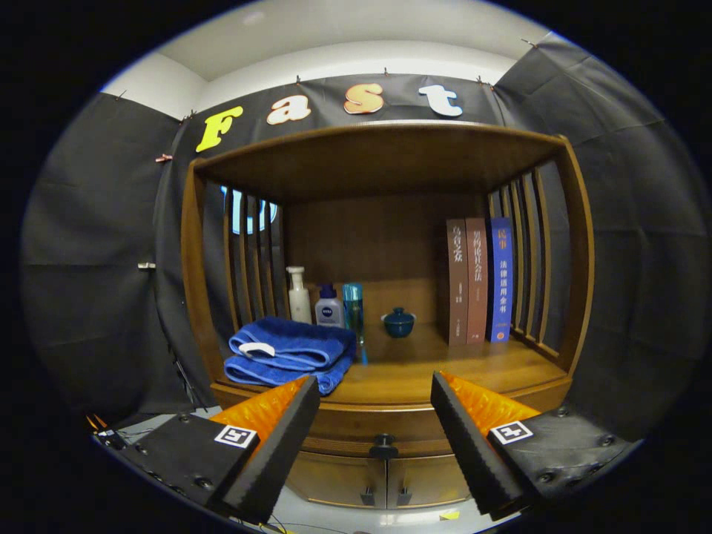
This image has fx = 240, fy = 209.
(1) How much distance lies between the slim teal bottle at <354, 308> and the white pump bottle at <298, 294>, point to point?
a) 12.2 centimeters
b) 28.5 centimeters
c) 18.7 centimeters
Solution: a) 12.2 centimeters
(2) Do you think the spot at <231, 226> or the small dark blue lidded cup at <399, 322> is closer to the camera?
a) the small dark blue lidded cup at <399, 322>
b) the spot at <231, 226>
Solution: b) the spot at <231, 226>
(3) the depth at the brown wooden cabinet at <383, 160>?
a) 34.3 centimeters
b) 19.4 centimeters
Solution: a) 34.3 centimeters
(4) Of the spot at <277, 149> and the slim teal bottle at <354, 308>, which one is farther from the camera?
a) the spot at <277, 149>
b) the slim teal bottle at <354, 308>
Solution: b) the slim teal bottle at <354, 308>
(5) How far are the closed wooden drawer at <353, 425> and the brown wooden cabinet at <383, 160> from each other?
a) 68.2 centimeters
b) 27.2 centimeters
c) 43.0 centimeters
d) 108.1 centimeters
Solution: c) 43.0 centimeters
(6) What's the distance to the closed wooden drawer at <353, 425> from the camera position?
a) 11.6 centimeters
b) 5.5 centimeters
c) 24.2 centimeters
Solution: c) 24.2 centimeters
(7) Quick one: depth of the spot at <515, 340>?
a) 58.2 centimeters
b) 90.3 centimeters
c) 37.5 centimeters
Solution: c) 37.5 centimeters
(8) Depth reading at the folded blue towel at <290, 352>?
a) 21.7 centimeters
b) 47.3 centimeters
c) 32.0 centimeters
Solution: c) 32.0 centimeters
